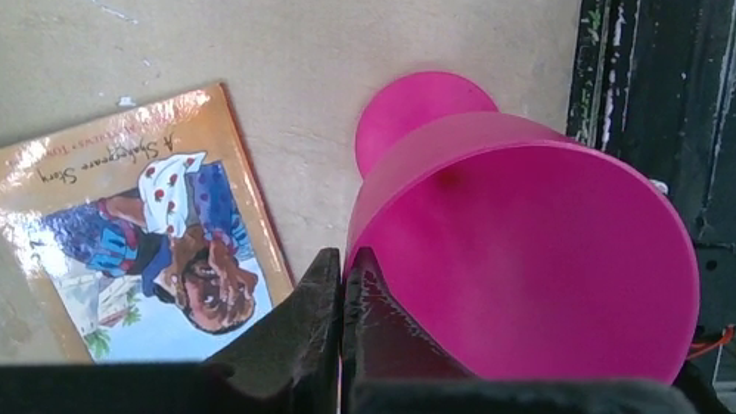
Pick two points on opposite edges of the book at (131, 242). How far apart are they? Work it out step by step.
Physical size: about 12.9 cm
Endpoints: (28, 278), (261, 198)
Size in the image = sqrt((261 - 28)^2 + (278 - 198)^2) = 246 px
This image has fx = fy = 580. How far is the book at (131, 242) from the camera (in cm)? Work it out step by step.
Distance from the camera = focal length * physical size / size in the image = 580 * 12.9 / 246 = 30.4 cm
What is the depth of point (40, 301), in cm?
30.1
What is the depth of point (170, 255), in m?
0.302
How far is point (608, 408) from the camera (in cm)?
3.2
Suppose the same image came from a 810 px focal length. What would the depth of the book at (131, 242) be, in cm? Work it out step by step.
Distance from the camera = focal length * physical size / size in the image = 810 * 12.9 / 246 = 42.5 cm
